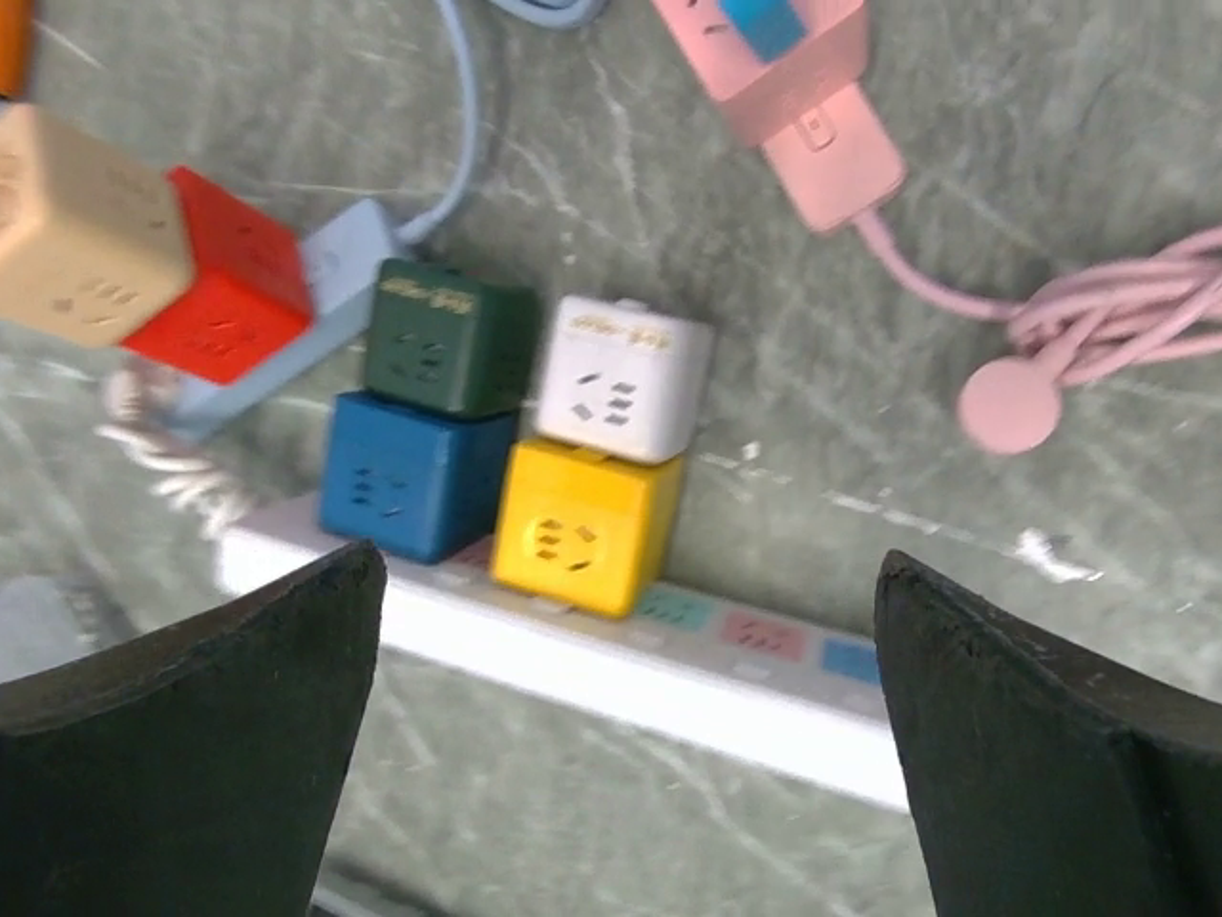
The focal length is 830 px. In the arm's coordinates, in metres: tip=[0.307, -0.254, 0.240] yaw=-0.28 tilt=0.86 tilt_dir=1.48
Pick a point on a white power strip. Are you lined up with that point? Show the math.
White power strip: at (745, 682)
Where the gripper would land if lowered straight down: (760, 480)
Offset right in the picture ≈ 0.002 m
Offset up in the picture ≈ -0.069 m
Picture right, in the arm's axes = (cos(yaw), sin(yaw)) = (cos(-0.28), sin(-0.28)) = (0.961, -0.276)
Picture up, in the arm's axes = (-sin(yaw), cos(yaw)) = (0.276, 0.961)
Move = offset right * picture right + offset up * picture up = 0.002 * (0.961, -0.276) + (-0.069) * (0.276, 0.961) = (-0.017, -0.067) m
Target = tip + move = (0.307, -0.254) + (-0.017, -0.067) = (0.290, -0.321) m
Length of the move = sqrt((-0.017)^2 + (-0.067)^2) = 0.069 m
Lined up (within 0.02 m)? 0.069 >= 0.02, so no
